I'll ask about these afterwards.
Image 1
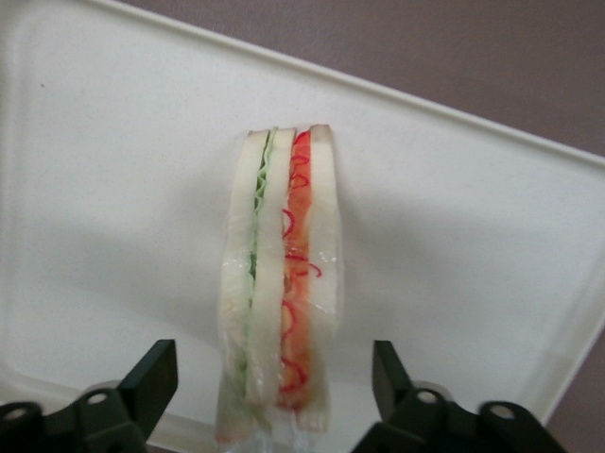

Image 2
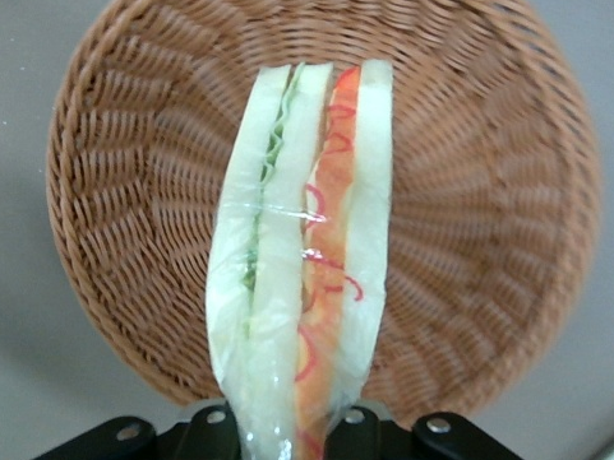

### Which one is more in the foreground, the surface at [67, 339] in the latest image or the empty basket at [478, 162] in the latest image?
The empty basket at [478, 162] in the latest image is closer.

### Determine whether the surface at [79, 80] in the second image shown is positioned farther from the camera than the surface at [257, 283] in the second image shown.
yep

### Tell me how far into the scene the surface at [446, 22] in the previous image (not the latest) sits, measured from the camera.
It's 190 mm away.

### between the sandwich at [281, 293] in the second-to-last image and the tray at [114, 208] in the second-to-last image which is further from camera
The tray.

